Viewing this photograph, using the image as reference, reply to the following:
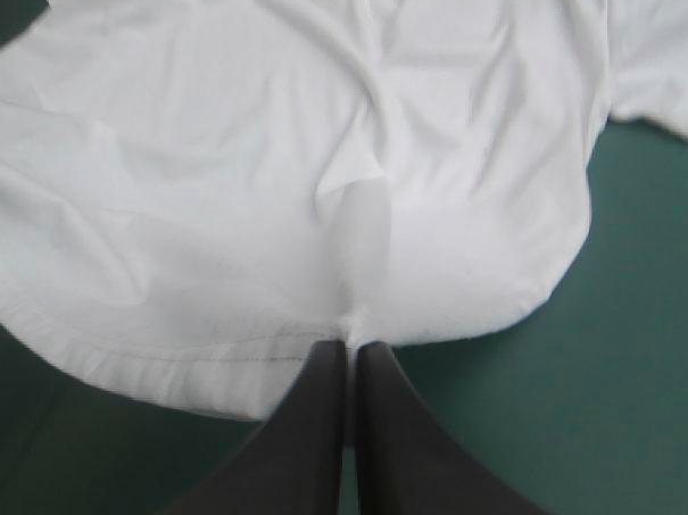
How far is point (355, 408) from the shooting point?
10.6 centimetres

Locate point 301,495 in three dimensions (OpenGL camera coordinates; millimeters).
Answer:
(-5, -28, -68)

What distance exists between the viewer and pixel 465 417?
32.4 cm

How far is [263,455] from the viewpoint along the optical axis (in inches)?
3.05

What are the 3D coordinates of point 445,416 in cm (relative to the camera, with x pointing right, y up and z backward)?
(5.8, -9.1, -32.6)

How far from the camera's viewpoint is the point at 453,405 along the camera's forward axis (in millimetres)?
327

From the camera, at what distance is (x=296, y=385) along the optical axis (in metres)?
0.098

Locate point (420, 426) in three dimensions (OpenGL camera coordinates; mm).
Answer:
(11, -26, -86)

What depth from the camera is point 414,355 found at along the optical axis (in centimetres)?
33.8

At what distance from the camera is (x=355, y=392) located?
10.5 centimetres

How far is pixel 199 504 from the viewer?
0.065 meters

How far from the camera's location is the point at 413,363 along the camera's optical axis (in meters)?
0.337
